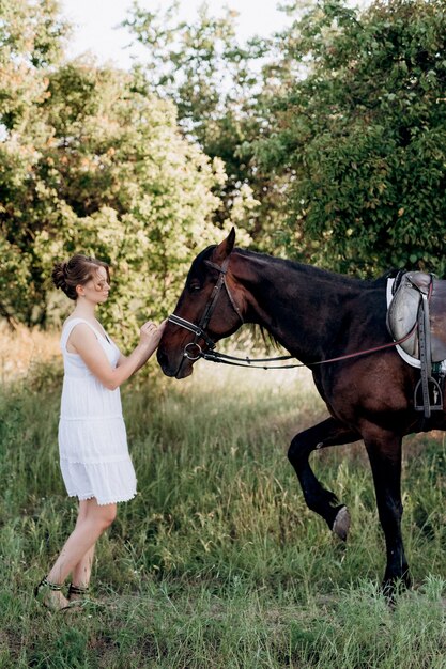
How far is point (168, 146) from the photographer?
10828 mm

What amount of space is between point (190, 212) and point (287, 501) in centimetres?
517

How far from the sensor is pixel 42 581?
174 inches

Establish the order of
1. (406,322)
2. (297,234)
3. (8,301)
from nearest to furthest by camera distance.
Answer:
1. (406,322)
2. (297,234)
3. (8,301)

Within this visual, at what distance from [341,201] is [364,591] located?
3157 mm

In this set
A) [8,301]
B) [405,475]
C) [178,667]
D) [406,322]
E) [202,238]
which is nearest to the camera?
[178,667]

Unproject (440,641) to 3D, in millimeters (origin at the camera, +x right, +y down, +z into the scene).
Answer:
(1102, 1561, 3998)

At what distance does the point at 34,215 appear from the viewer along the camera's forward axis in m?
12.1

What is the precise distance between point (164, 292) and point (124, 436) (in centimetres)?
653

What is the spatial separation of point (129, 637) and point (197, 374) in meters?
6.46

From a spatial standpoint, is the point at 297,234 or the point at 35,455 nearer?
the point at 35,455

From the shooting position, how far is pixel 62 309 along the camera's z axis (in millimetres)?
13445

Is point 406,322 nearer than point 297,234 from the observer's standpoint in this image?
Yes

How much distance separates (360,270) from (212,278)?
279 centimetres

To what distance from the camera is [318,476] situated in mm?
6711

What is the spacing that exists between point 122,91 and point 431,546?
951 cm

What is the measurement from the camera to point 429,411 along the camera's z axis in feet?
14.7

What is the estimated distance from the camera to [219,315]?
189 inches

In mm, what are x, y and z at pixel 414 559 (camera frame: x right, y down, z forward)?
(1330, 1564, 5469)

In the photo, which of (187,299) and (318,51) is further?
(318,51)

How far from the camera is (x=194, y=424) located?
25.9ft

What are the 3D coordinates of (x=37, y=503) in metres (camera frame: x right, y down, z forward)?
(-1.53, 1.41, 6.53)

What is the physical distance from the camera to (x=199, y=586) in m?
5.23
